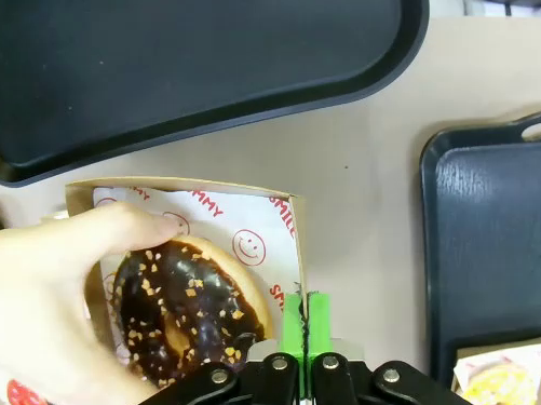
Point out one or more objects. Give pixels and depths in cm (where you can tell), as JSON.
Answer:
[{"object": "chocolate donut", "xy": [191, 312], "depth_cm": 16.5}, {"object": "black tray", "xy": [191, 41]}, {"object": "paper-lined cardboard box", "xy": [267, 227], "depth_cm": 15.6}]

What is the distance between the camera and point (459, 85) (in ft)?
1.01

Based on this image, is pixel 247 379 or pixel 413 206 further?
pixel 413 206

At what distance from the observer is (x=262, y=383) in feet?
0.31

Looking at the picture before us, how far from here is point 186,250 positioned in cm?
16.4

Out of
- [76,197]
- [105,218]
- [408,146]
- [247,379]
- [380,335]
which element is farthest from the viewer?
[380,335]

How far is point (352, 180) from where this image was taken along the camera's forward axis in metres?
0.34

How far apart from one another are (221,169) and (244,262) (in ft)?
0.69

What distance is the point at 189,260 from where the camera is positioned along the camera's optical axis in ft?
0.53

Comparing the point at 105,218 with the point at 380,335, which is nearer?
the point at 105,218

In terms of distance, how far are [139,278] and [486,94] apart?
31.4 cm

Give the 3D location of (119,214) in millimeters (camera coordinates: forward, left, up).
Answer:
(159, 65, -5)

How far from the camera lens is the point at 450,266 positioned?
0.34 m

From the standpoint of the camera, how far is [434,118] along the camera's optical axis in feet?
1.04

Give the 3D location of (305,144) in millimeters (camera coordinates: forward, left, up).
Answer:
(344, -30, 52)

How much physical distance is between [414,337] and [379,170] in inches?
6.84

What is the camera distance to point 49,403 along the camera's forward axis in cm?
43.9

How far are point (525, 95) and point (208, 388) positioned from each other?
1.162 ft
